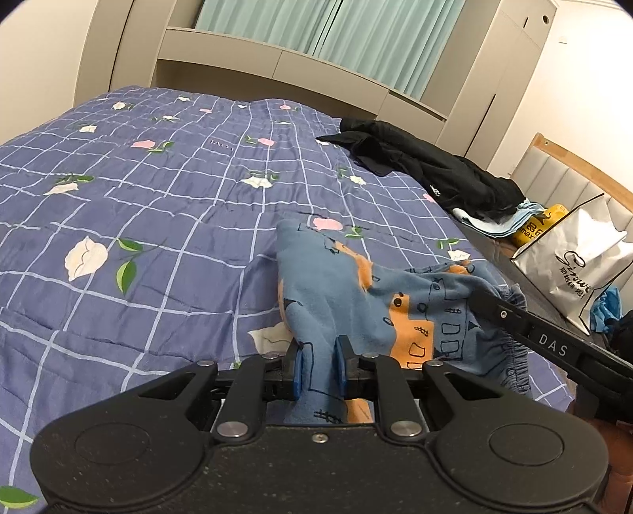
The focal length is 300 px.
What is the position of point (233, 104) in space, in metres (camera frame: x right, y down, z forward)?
(-0.335, -0.652, 0.968)

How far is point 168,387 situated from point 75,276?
18.2cm

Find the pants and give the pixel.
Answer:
(356, 301)

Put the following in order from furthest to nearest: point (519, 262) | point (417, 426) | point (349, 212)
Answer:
point (519, 262) > point (349, 212) > point (417, 426)

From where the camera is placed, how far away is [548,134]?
1382 millimetres

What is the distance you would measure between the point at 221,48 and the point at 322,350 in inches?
68.77

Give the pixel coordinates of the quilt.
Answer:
(158,222)

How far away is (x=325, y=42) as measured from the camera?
160.8 centimetres

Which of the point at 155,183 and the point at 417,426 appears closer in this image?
the point at 417,426

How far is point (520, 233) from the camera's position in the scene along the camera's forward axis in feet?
2.935

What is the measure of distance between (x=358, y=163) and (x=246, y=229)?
48.5cm

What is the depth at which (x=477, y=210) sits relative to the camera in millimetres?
887

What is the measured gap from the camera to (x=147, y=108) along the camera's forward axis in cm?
60.3

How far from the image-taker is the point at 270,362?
103 millimetres

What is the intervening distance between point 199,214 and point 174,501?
0.319m

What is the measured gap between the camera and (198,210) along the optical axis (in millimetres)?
321

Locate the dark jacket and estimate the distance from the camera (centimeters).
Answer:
[431,170], 86.5 centimeters

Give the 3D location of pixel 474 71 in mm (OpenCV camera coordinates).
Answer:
(1039, -1370, 1448)

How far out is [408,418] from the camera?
6.4cm

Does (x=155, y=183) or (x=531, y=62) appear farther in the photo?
(x=531, y=62)
